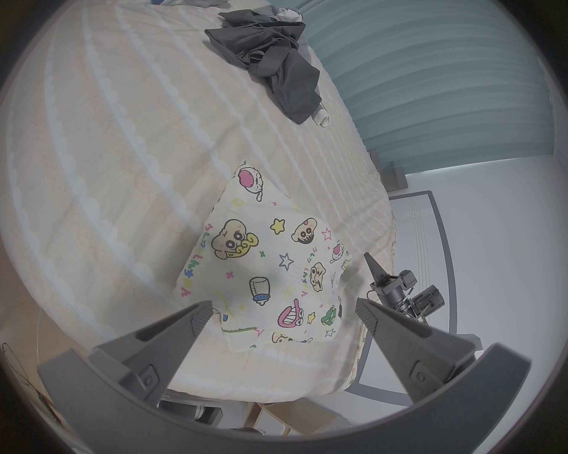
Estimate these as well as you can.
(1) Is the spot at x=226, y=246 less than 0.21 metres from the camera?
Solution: Yep.
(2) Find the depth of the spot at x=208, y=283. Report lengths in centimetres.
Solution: 14.1 centimetres.
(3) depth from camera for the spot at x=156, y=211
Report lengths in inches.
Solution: 5.1 inches.
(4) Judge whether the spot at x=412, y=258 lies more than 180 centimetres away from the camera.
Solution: Nope.
